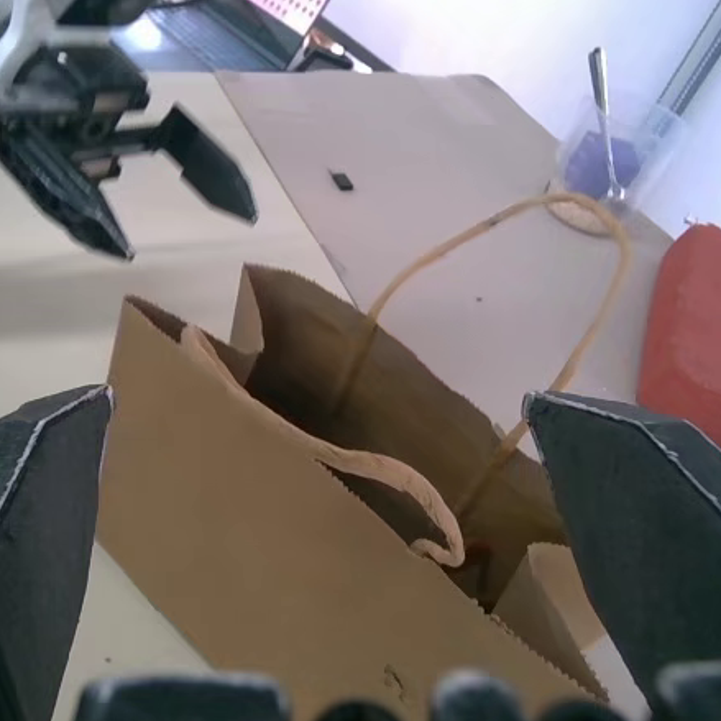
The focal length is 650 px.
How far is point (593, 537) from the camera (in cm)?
8.4
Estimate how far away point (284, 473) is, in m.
0.202
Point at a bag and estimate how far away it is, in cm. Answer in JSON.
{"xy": [266, 514], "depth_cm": 21.5}
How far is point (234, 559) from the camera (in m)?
0.238
